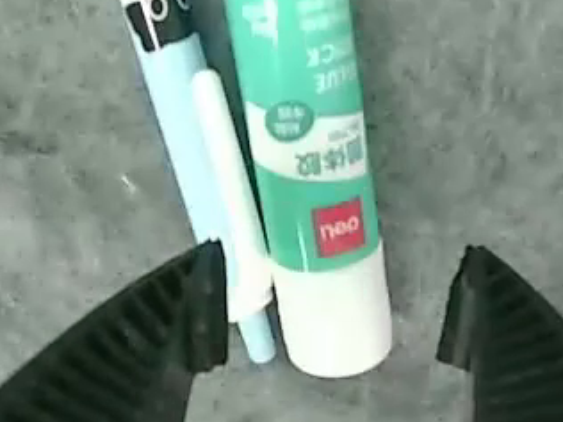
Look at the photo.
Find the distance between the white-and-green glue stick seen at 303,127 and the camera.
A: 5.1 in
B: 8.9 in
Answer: A: 5.1 in
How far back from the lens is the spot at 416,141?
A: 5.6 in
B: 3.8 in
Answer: A: 5.6 in
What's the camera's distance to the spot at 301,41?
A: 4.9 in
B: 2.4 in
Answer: A: 4.9 in
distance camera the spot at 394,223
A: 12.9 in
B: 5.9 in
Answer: B: 5.9 in
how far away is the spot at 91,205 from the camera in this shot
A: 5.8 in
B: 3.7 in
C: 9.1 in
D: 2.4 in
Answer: A: 5.8 in
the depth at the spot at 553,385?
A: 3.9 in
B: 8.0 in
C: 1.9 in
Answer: A: 3.9 in
